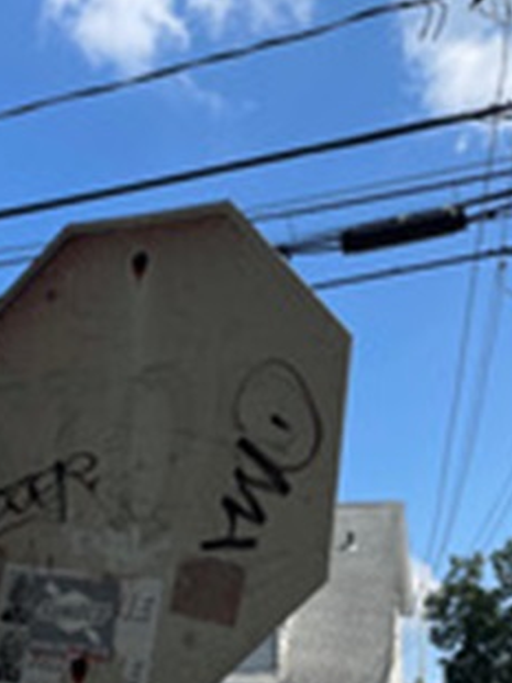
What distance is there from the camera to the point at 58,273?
7.02ft

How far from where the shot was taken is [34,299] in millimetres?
2138

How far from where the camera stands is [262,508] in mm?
1834

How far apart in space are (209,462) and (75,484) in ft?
0.87

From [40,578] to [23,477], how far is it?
20cm

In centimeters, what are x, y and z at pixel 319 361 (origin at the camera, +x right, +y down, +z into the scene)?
(11, 4, 191)

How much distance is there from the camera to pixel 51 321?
2.11 m

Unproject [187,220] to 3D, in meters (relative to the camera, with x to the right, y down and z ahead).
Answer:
(-0.14, -0.24, 2.08)

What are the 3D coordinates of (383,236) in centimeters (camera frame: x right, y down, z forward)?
(96, -80, 814)

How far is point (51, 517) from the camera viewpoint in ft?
6.34

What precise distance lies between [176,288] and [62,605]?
0.64 m

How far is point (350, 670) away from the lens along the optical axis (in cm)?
2417

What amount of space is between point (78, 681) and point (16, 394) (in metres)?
0.58

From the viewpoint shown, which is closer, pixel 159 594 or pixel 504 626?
pixel 159 594

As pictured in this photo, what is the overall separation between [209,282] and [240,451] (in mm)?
346

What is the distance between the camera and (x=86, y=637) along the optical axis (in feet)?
6.01

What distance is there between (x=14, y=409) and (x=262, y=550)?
593 millimetres

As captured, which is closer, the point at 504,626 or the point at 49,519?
the point at 49,519

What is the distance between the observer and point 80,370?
2031mm

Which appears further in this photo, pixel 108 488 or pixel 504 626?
pixel 504 626

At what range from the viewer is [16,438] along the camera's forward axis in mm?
2017
